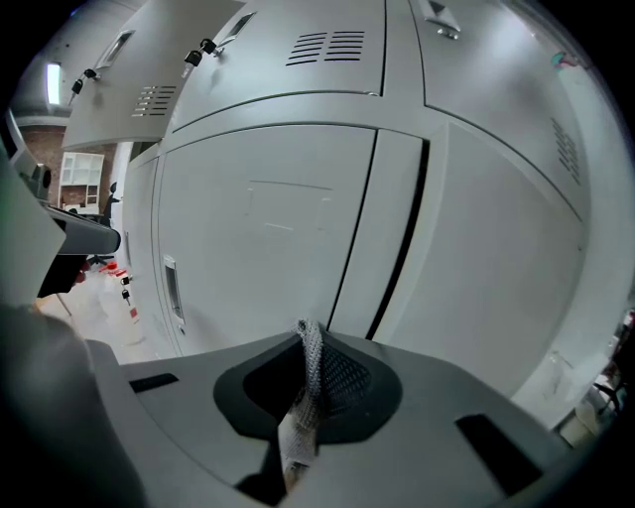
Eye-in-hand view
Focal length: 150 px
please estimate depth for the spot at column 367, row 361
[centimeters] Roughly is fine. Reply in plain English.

Along the camera's viewing axis, the spot at column 367, row 361 is 6 centimeters out.

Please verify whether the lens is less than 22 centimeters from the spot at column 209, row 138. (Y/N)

Y.

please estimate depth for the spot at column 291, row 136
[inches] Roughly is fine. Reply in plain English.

The z-distance from the camera to the spot at column 291, row 136 is 4 inches.

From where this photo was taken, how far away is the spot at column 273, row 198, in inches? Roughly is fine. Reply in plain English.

Seen from the camera, the spot at column 273, row 198 lies at a depth of 4 inches.

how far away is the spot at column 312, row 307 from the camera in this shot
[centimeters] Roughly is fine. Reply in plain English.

The estimated depth of the spot at column 312, row 307 from the camera is 11 centimeters.

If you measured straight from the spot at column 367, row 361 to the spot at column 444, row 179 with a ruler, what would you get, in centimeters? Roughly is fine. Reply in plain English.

The 3D distance between the spot at column 367, row 361 and the spot at column 444, row 179 comes to 11 centimeters.

